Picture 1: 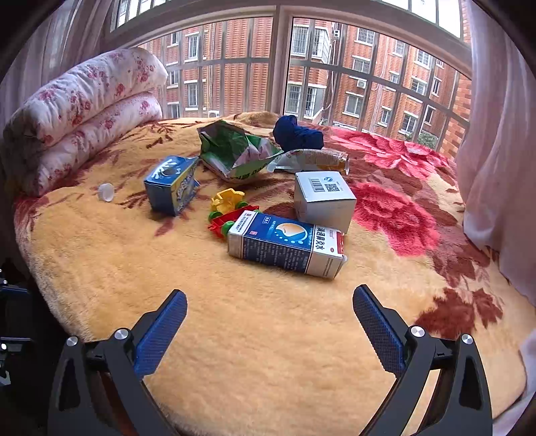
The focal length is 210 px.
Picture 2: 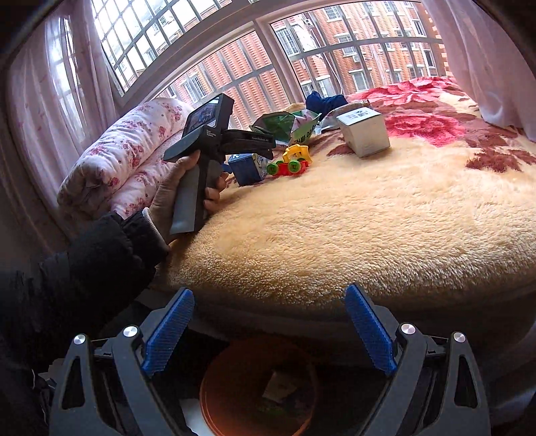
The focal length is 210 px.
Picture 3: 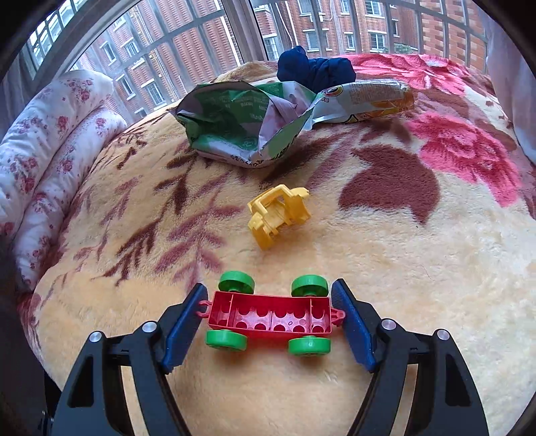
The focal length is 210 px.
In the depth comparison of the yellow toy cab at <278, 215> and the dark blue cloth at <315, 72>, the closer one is the yellow toy cab.
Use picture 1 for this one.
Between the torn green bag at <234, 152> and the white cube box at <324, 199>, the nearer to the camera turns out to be the white cube box.
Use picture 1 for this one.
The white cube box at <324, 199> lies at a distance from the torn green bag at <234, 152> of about 19.6cm.
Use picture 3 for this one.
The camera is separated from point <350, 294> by 9.5cm.
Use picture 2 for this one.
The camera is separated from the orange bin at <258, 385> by 42.9cm.
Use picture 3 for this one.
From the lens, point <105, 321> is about 12.1cm away.
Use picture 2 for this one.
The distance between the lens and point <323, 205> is 18.8cm.
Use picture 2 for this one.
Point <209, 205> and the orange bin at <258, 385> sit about 46.7cm from each other.
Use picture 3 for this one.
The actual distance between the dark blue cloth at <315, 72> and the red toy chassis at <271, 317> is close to 27.5cm.
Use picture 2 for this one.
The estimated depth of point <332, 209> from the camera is 17.9cm.
